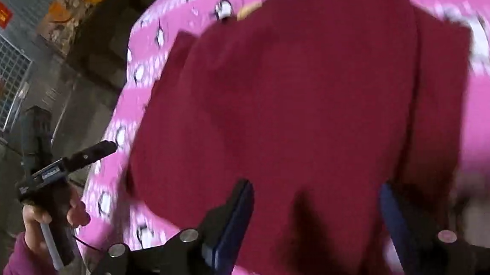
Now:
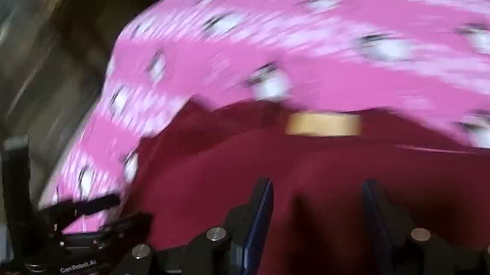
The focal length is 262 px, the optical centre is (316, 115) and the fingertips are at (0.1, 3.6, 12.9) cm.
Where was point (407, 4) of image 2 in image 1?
out of view
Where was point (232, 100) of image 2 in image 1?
[205, 26]
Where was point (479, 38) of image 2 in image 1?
out of view
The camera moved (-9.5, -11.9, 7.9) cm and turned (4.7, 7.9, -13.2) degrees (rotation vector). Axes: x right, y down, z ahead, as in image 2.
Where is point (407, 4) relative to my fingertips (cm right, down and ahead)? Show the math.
In image 1: out of view, so can't triangulate
Depth by eye ~ 28.3 cm
Right of the camera ~ 11.0 cm
Down from the camera ~ -13.5 cm
Offset = (right, down, depth) - fingertips = (11.0, -13.5, 28.3) - (0.1, 3.6, 12.9) = (10.9, -17.1, 15.4) cm
Between the fingers? no
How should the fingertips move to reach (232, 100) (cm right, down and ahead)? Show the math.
In image 1: (205, 26)
Lens distortion: too large to triangulate
Depth by eye ~ 25.0 cm
Right of the camera ~ -8.3 cm
Down from the camera ~ -1.5 cm
Offset = (right, down, depth) - fingertips = (-8.3, -1.5, 25.0) - (0.1, 3.6, 12.9) = (-8.4, -5.1, 12.1) cm
Between the fingers? no
